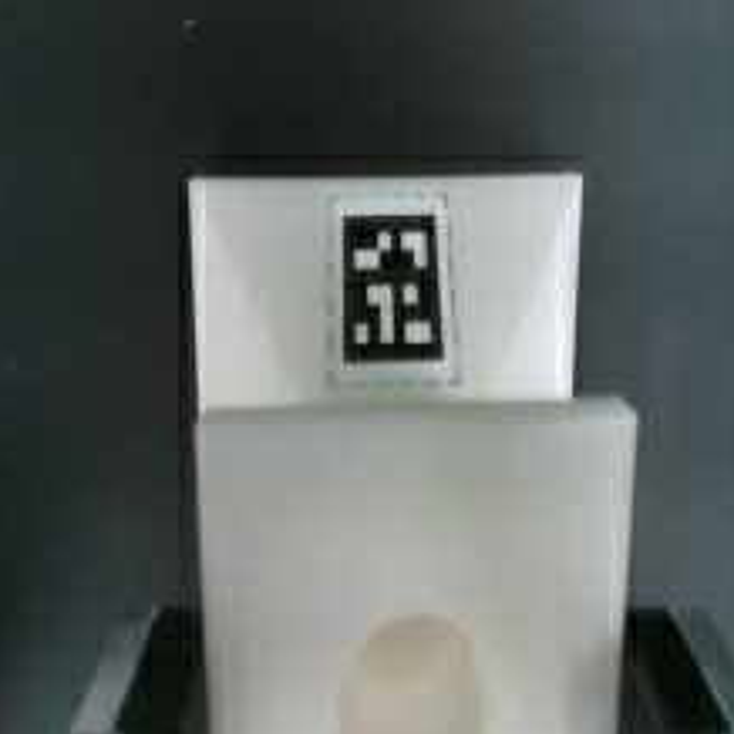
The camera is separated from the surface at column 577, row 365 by 13.3 cm.
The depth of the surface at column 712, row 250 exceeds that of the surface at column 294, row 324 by 2.2 cm.
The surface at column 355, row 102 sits 12.4 cm from the camera.
